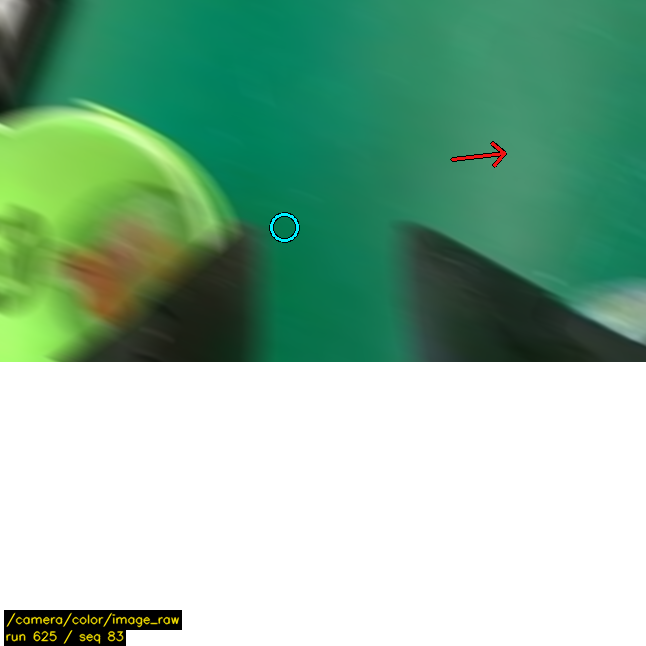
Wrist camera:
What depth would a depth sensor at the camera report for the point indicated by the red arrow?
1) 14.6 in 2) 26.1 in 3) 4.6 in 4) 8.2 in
1
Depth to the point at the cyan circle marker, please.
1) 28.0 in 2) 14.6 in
2
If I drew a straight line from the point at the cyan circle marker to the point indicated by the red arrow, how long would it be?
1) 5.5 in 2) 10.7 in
1
